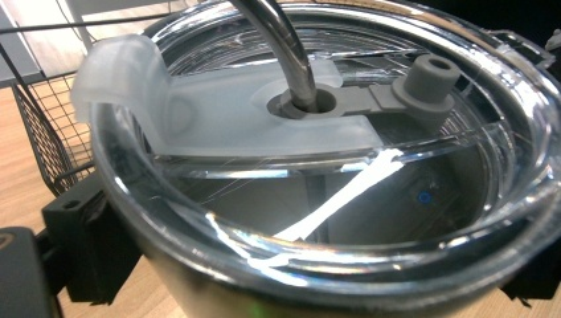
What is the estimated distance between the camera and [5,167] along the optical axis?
0.288 m

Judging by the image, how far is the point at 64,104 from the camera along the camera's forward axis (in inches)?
14.34

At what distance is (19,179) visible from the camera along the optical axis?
0.279 m

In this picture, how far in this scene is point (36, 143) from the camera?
0.205 metres

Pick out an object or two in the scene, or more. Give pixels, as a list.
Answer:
- clear lid (318, 164)
- bent metal straw (281, 45)

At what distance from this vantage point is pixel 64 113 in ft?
1.153

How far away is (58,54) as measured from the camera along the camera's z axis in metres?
1.731

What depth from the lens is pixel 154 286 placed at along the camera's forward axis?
215 mm

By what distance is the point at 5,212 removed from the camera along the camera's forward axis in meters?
0.252

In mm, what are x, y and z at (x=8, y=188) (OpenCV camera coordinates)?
(-258, 28, 270)
